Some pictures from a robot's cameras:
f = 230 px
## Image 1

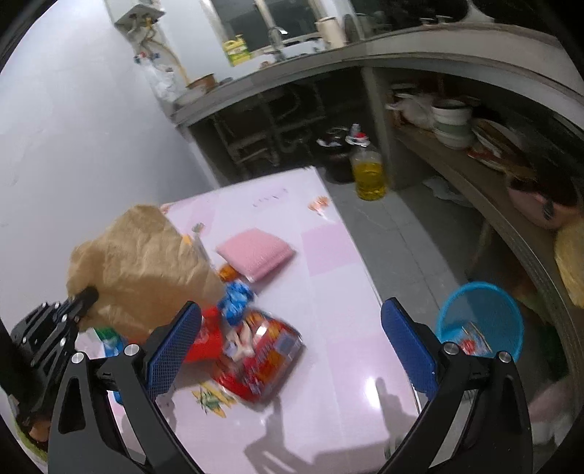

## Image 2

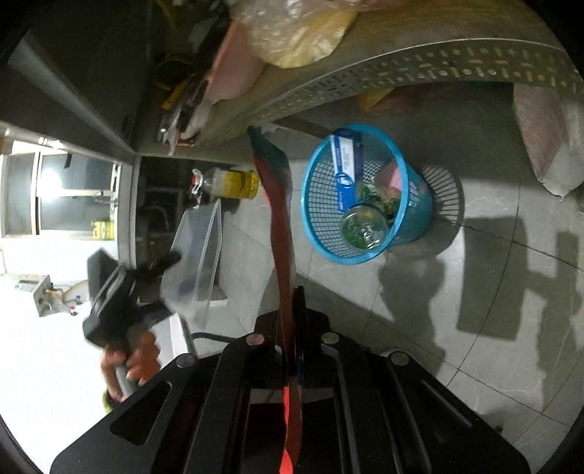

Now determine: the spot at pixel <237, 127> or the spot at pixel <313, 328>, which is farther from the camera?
spot at pixel <237, 127>
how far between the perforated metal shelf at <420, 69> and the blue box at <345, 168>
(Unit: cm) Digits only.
26.2
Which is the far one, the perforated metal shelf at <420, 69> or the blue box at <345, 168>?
blue box
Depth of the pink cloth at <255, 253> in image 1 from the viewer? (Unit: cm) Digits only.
32.9
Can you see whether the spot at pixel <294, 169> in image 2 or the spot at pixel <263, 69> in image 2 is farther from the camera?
spot at pixel <294, 169> in image 2
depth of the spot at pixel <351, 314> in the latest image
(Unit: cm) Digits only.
62.8
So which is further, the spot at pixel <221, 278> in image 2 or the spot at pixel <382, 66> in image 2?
spot at pixel <221, 278> in image 2
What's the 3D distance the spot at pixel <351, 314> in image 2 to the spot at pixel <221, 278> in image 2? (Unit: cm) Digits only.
138.7
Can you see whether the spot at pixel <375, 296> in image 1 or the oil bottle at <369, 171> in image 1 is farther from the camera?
oil bottle at <369, 171> in image 1
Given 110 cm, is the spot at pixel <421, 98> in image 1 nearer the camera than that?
yes
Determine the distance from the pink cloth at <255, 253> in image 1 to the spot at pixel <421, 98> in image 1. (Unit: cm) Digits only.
89.0
